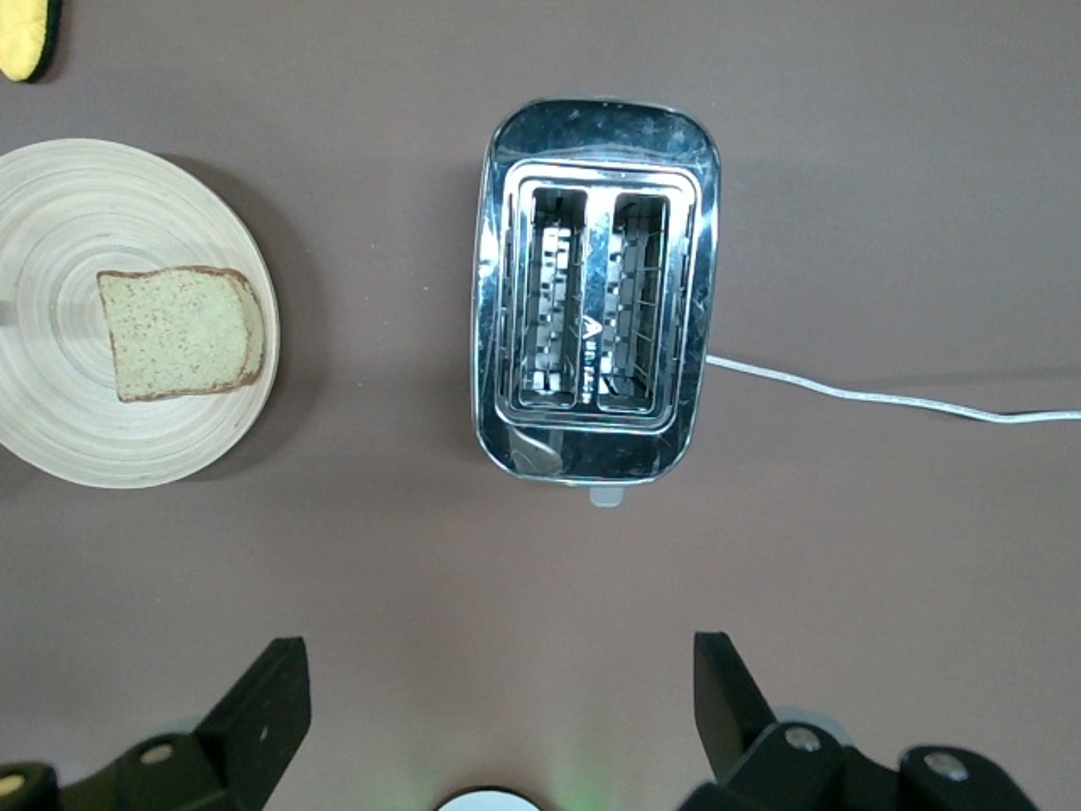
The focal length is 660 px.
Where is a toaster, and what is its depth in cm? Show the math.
Pixel: (595, 289)
Opposite edges: (578, 484), (606, 100)
Apparent size = sqrt((606 - 578)^2 + (484 - 100)^2) = 385 px
Actual size: about 24.4 cm
Distance from the camera = focal length * actual size / apparent size = 660 * 24.4 / 385 = 41.8 cm
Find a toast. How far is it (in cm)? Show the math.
Pixel: (176, 332)
Opposite edges: (177, 267), (191, 395)
Apparent size = sqrt((191 - 177)^2 + (395 - 267)^2) = 129 px
Actual size: about 11.1 cm
Distance from the camera = focal length * actual size / apparent size = 660 * 11.1 / 129 = 56.8 cm
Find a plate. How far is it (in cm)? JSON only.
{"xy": [68, 406], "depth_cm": 60.0}
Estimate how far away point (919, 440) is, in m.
0.622
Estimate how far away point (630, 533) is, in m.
0.641
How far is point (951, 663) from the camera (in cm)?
66.7
